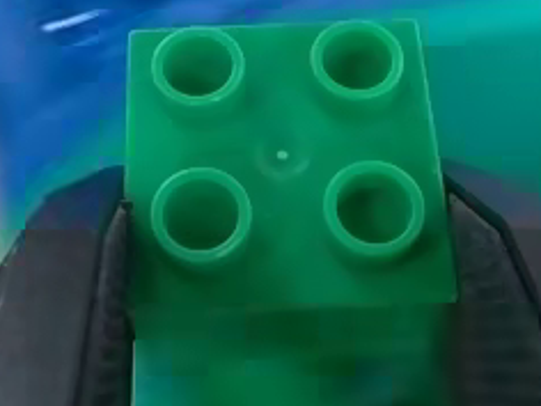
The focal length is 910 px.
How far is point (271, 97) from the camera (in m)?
0.094
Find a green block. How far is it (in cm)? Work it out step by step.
Pixel: (283, 186)
Edge pixels: (282, 26), (295, 342)
Span in the image = √((295 − 282)² + (342 − 26)²) = 316 px
Real span ≈ 3.3 cm
Depth = focal length × real span / span in the image = 910 × 3.3 / 316 = 9.5 cm
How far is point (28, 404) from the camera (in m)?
0.061
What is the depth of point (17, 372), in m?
0.063
